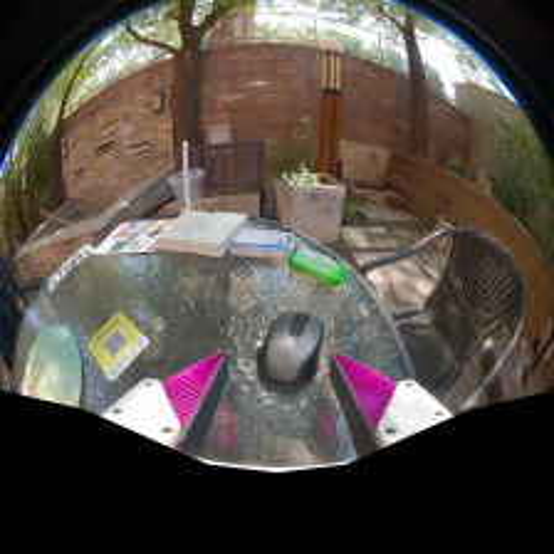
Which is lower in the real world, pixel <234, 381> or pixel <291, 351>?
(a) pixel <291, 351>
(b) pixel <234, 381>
b
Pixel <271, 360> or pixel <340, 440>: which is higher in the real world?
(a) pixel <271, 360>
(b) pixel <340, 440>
a
